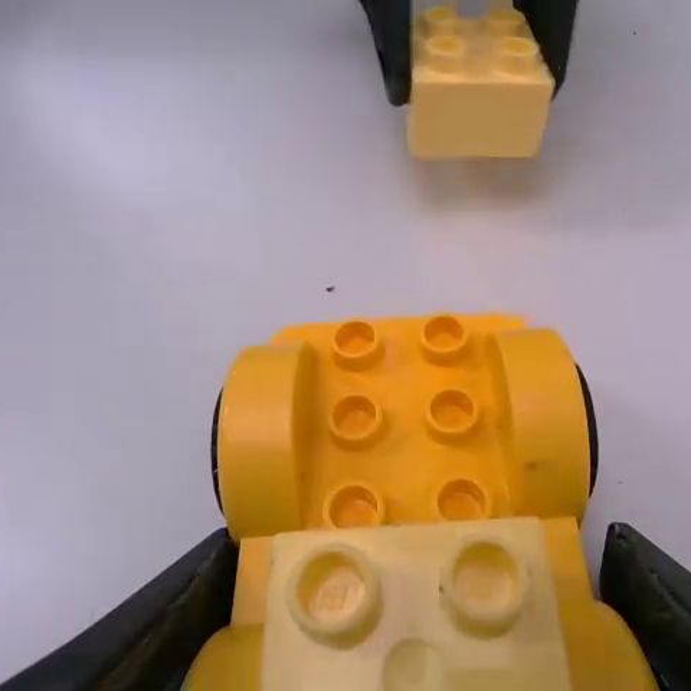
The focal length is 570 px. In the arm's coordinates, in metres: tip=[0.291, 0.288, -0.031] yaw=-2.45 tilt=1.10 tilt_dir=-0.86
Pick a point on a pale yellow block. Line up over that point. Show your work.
Pale yellow block: at (480, 120)
Where the gripper would land: (426, 559)
Gap right in the image ≈ 0.014 m
Gap up in the image ≈ 0.095 m
Image right, in the arm's axes = (cos(yaw), sin(yaw)) = (cos(-2.45), sin(-2.45)) = (-0.770, -0.638)
Image up, in the arm's axes = (-sin(yaw), cos(yaw)) = (0.638, -0.770)
Move = gap right × image right + gap up × image up = 0.014 × (-0.770, -0.638) + 0.095 × (0.638, -0.770) = (0.050, -0.082) m
Target = tip + move = (0.291, 0.288) + (0.050, -0.082) = (0.341, 0.206) m
Length of the move = √(0.050² + (-0.082)²) = 0.096 m
Lined up already (within 0.02 m)? 0.096 ≥ 0.02, so no
